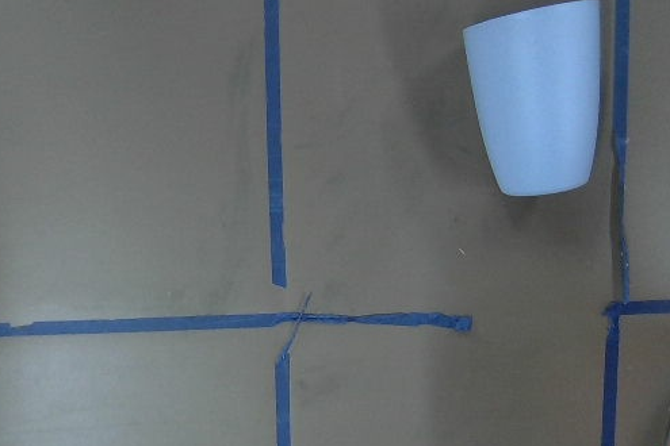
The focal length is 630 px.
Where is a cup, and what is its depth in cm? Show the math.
Position in the image: (533, 58)
Edge pixels: (529, 9), (559, 191)
Size in pixels = sqrt((559 - 529)^2 + (191 - 9)^2) = 184 px
Real size: about 10.6 cm
Distance = focal length * real size / size in pixels = 630 * 10.6 / 184 = 36.3 cm
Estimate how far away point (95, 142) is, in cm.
42.4
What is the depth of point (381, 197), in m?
0.433
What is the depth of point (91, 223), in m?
0.431
